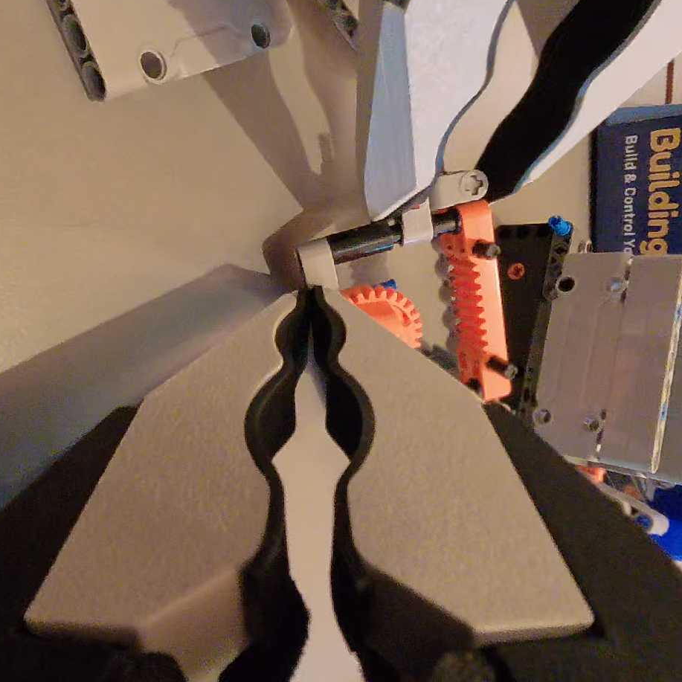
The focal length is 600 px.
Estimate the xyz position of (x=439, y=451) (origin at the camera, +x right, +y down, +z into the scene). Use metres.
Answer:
(0.014, 0.016, 0.086)

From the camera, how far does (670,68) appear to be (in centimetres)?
45.0

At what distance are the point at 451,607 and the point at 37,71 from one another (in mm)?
112

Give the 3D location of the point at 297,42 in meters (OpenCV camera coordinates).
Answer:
(-0.012, -0.079, 0.158)

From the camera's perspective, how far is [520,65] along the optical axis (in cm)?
26.0

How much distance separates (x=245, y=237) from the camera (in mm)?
150

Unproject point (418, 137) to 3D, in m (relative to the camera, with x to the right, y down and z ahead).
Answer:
(0.015, -0.041, 0.123)

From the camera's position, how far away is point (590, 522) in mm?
77

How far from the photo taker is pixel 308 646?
0.181m

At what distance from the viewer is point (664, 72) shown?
0.435 metres

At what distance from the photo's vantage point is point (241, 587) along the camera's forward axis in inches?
2.67

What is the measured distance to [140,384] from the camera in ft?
0.425

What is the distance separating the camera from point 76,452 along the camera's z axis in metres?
0.083
